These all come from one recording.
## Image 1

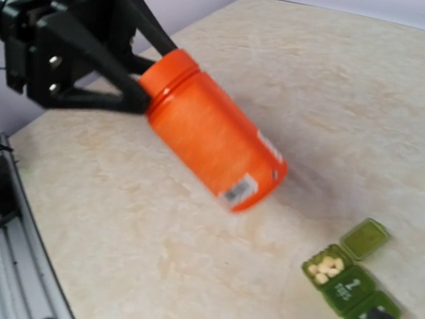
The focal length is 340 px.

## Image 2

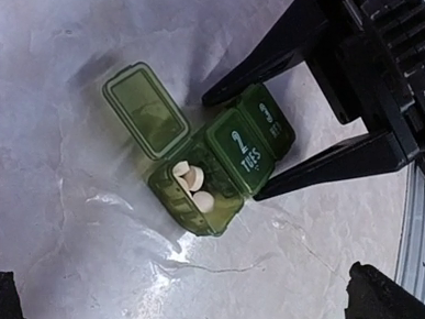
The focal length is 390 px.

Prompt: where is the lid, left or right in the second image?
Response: Left.

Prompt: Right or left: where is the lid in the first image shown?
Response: Right.

